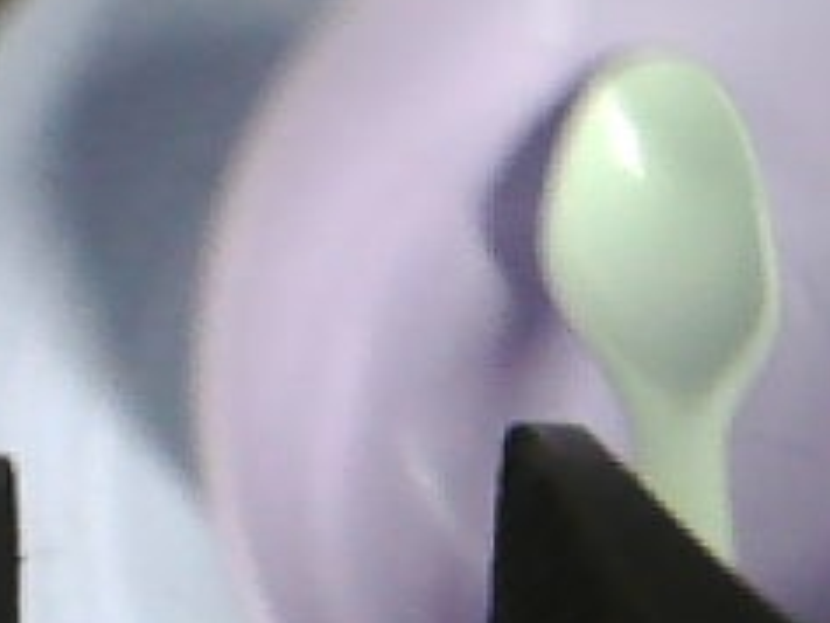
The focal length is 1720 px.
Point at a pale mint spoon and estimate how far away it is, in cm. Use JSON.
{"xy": [656, 211], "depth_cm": 24.3}
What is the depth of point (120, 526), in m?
0.24
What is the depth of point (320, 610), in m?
0.23
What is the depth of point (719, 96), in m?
0.24
